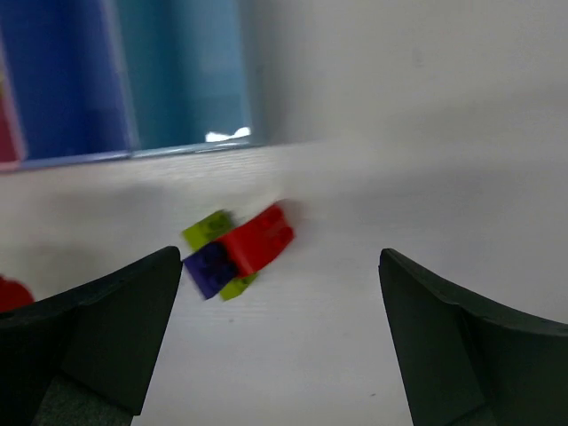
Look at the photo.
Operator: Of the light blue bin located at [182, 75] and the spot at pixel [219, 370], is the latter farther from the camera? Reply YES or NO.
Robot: YES.
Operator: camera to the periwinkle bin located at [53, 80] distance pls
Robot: 0.246 meters.
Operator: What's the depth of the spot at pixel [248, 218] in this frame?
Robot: The camera is 0.287 meters from the spot at pixel [248, 218].
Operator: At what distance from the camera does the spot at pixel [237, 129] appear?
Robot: 0.271 meters, roughly.
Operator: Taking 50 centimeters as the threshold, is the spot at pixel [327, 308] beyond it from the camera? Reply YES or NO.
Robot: NO.
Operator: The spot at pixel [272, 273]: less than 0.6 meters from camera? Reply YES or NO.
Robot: YES.
